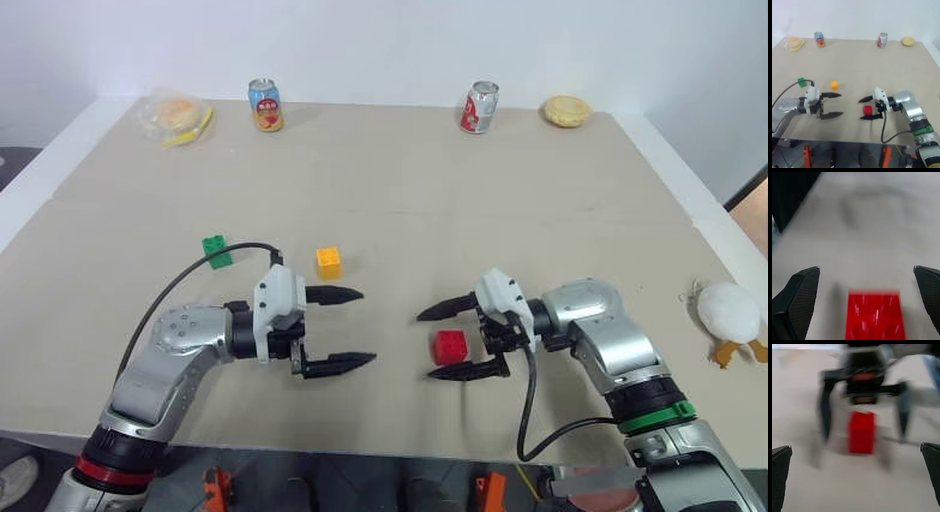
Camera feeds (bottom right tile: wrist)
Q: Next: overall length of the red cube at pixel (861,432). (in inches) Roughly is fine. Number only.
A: 2
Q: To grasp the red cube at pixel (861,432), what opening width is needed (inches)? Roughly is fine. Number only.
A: 1
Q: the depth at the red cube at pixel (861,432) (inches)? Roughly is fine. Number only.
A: 8
